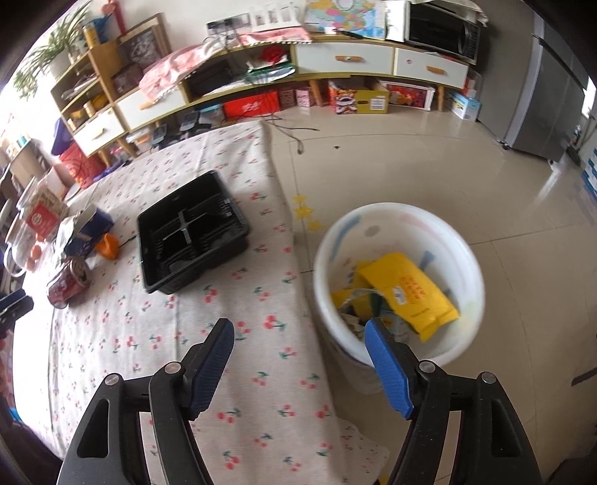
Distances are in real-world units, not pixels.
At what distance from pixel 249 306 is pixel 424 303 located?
195 mm

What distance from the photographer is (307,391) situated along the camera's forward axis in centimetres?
15.9

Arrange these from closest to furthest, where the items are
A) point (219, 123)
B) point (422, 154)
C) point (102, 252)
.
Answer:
point (102, 252) < point (422, 154) < point (219, 123)

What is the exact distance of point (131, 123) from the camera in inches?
31.79

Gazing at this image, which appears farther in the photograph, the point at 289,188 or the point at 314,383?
the point at 289,188

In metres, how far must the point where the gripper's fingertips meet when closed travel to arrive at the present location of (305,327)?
0.06

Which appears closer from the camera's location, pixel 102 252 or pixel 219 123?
pixel 102 252

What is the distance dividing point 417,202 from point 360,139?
1.255 ft

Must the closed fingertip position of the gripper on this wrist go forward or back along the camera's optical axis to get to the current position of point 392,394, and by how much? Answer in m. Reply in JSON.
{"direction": "back", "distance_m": 0.057}

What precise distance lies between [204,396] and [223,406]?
0.369 ft

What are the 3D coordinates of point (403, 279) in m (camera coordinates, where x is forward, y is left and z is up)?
(0.262, -0.127, -0.021)

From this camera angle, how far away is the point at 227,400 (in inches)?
6.14

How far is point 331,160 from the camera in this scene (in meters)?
0.77

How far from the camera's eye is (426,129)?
87.2 cm

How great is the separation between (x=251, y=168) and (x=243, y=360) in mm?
243

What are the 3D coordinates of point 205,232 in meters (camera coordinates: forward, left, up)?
(0.231, 0.102, 0.032)

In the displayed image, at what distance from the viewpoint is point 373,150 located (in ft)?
2.58

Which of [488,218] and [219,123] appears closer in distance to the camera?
[488,218]

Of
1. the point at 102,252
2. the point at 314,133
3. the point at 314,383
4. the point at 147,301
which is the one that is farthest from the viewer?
the point at 314,133

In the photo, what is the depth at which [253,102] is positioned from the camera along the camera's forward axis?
3.125 feet

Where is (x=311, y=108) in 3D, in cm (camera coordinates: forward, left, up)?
(100.3, -6.2, 80.1)

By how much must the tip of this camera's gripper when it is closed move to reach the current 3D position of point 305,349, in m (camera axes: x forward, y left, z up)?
(0.049, -0.004, -0.034)

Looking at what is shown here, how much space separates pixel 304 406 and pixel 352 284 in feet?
0.59

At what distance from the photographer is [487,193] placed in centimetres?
65.4

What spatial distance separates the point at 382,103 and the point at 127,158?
1505 mm

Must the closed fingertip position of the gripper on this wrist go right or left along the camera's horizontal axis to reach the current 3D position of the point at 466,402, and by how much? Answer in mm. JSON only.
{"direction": "right", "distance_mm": 59}

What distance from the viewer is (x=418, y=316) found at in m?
0.23
